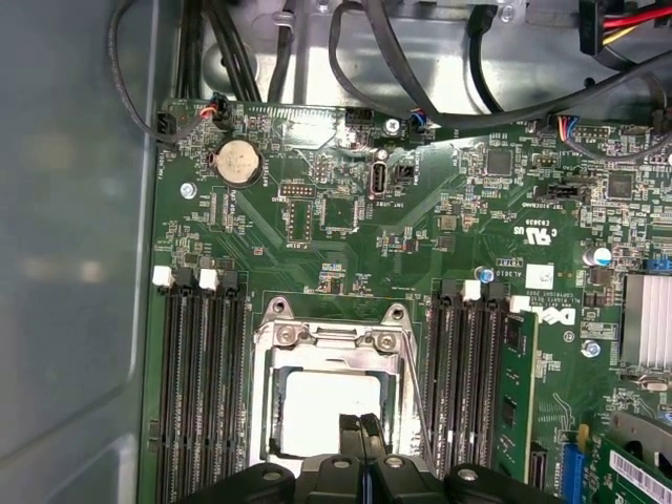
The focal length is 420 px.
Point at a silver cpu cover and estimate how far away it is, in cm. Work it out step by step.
Pixel: (318, 372)
Edges: (252, 385), (413, 385)
Size in the image = 413 - 252 = 161 px
Physical size ≈ 7.5 cm
Depth = focal length · physical size / size in the image = 420 · 7.5 / 161 = 19.6 cm
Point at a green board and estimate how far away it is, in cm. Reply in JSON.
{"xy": [305, 235], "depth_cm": 19.7}
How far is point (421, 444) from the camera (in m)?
0.19
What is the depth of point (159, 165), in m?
0.20
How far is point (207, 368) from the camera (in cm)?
19.4
